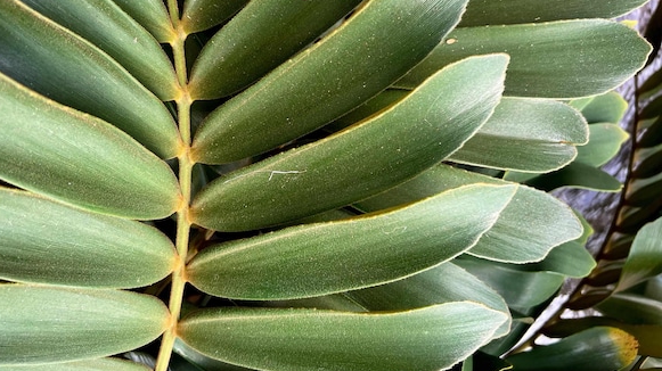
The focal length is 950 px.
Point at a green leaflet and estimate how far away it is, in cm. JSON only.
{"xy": [342, 339], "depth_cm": 36.0}
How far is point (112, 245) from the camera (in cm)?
36.0
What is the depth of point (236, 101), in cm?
38.9
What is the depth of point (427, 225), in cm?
35.4
